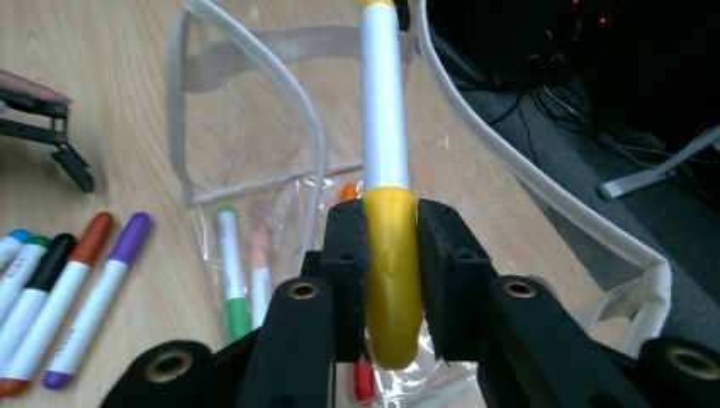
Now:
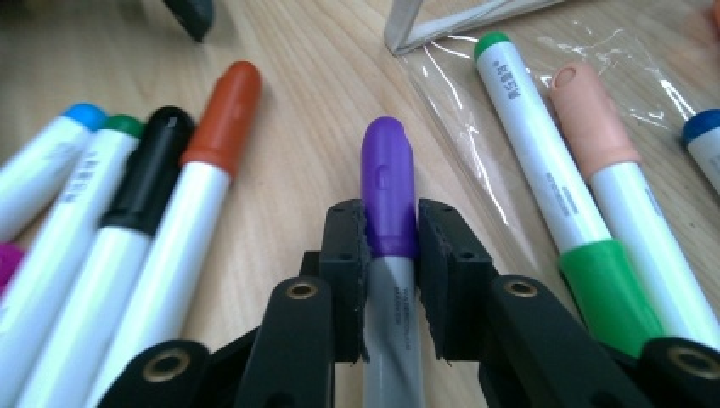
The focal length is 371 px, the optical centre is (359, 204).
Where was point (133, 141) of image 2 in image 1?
[44, 249]
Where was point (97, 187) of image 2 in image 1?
[23, 271]
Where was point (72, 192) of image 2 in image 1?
[11, 273]
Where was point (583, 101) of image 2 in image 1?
[254, 241]
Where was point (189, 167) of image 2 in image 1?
[70, 263]
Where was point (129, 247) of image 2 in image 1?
[36, 298]
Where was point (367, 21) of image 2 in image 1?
[177, 187]
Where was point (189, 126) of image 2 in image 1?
[73, 243]
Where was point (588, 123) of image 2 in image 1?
[252, 251]
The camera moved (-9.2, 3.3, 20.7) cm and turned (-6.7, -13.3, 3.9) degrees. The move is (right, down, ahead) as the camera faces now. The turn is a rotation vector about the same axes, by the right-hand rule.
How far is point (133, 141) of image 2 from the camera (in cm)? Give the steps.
Same point in image 1: (44, 249)
Lens distortion: small
Corrected for the turn = (44, 249) rotated by (6.7, 13.3, -3.9) degrees = (173, 217)
Shift in y = 217 - 141 = 76 px
Pixels from centre = 217 - 204 = 13 px
Depth = (focal length * move down - pixels from centre * move ahead) / shift = (371 * 3.3 - 13 * 20.7) / 76 = (1224.3 - 269.1) / 76 = 955.2 / 76 = 12.6 cm
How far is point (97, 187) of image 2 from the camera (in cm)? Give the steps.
Same point in image 1: (23, 271)
Lens distortion: small
Corrected for the turn = (23, 271) rotated by (6.7, 13.3, -3.9) degrees = (161, 236)
Shift in x = 161 - 97 = 64 px
Pixels from centre = 161 - 359 = -198 px
Depth = (focal length * move right - pixels from centre * move ahead) / shift = (371 * (-9.2) - (-198) * 20.7) / 64 = (-3413.2 - (-4098.6)) / 64 = 685.4 / 64 = 10.7 cm
